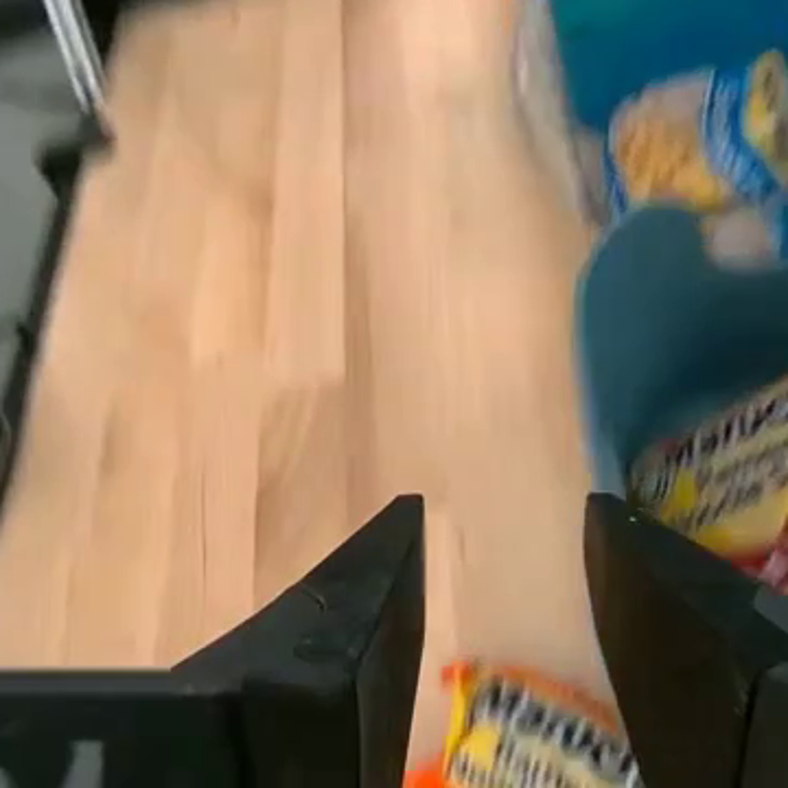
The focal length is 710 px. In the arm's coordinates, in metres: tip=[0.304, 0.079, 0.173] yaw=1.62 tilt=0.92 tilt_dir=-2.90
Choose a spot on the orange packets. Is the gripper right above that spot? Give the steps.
Orange packets: at (517, 734)
Going straight down, the gripper lands at: (591, 687)
Offset right in the picture: about -0.025 m
Offset up in the picture: about -0.016 m
Picture right, in the arm's axes = (cos(yaw), sin(yaw)) = (cos(1.62), sin(1.62)) = (-0.049, 0.999)
Picture up, in the arm's axes = (-sin(yaw), cos(yaw)) = (-0.999, -0.049)
Move = offset right * picture right + offset up * picture up = -0.025 * (-0.049, 0.999) + (-0.016) * (-0.999, -0.049) = (0.017, -0.024) m
New position = tip + move = (0.304, 0.079) + (0.017, -0.024) = (0.321, 0.055) m
Length of the move = sqrt(0.017^2 + (-0.024)^2) = 0.029 m
Lined up (within 0.02 m)? 0.029 >= 0.02, so no
